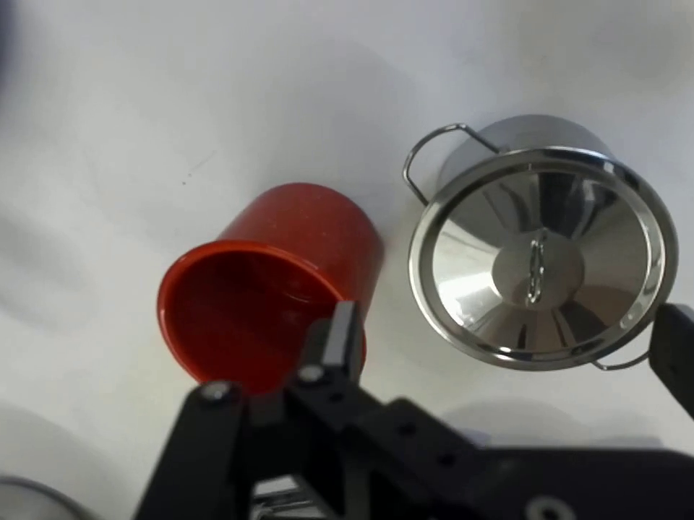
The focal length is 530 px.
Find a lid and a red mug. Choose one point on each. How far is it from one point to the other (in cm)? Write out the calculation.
Lid: at (543, 243), depth ≈ 20.2 cm
Red mug: at (277, 250), depth ≈ 20.6 cm
Gap in the image plane ≈ 10.3 cm
Depth gap = 20.6 − 20.2 = 0.4 cm
Total distance = √(gap in the image plane² + depth gap²) = √(10.3² + 0.4²) = 10.3 cm
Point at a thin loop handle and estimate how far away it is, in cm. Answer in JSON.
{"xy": [447, 128], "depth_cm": 25.3}
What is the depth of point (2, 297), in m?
0.354
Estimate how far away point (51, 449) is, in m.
0.435
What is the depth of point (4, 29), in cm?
26.1
